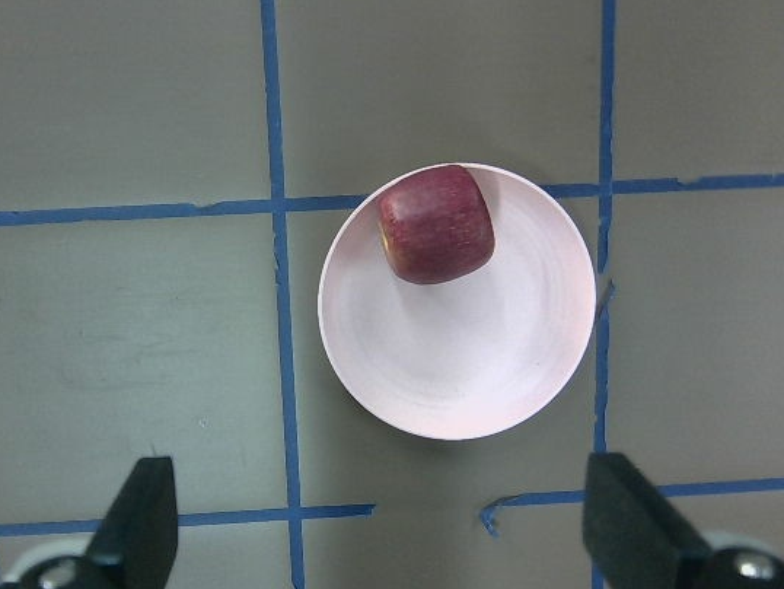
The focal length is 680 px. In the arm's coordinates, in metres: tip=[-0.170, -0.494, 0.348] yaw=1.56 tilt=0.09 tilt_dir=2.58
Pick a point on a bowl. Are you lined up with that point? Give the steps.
Bowl: at (452, 360)
Where the gripper would land: (334, 305)
Error right in the image ≈ 0.088 m
Error up in the image ≈ -0.045 m
Image right, in the arm's axes = (cos(yaw), sin(yaw)) = (cos(1.56), sin(1.56)) = (0.011, 1.000)
Image up, in the arm's axes = (-sin(yaw), cos(yaw)) = (-1.000, 0.011)
Move = error right × image right + error up × image up = 0.088 × (0.011, 1.000) + (-0.045) × (-1.000, 0.011) = (0.046, 0.088) m
Target = tip + move = (-0.170, -0.494) + (0.046, 0.088) = (-0.124, -0.406) m
Length of the move = √(0.046² + 0.088²) = 0.099 m
Lined up (within 0.02 m)? 0.099 ≥ 0.02, so no
